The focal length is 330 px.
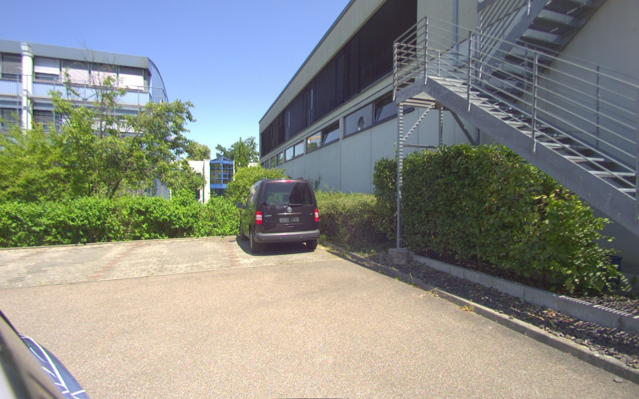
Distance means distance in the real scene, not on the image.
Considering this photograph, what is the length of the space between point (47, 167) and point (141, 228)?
3532mm

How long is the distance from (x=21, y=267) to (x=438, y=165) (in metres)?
8.95

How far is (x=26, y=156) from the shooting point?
10831 mm

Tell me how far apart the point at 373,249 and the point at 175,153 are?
11.1 meters

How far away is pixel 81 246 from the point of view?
10.1m

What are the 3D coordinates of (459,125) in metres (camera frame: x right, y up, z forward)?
(3.53, 1.73, 8.12)

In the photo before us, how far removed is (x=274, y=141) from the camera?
30.0m

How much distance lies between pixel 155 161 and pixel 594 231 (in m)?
14.2

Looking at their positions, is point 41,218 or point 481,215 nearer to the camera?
point 481,215

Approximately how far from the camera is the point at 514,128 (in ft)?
13.7

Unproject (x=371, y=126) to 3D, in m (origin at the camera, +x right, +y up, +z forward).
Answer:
(2.12, 2.60, 12.43)

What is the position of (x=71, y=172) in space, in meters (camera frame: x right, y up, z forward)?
(-8.41, 0.89, 11.50)

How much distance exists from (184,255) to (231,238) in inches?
124

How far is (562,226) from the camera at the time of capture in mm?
3621

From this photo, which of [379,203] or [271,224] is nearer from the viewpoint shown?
[271,224]

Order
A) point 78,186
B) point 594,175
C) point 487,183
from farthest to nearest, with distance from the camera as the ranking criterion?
1. point 78,186
2. point 487,183
3. point 594,175

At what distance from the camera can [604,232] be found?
3.50 metres

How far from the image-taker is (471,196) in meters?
4.79

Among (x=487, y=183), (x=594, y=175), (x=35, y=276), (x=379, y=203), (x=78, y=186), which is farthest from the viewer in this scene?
(x=78, y=186)

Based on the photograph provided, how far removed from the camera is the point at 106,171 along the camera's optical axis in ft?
42.2

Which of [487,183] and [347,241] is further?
[347,241]

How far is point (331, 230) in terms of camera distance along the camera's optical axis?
9.38 metres

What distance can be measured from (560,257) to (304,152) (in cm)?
1754
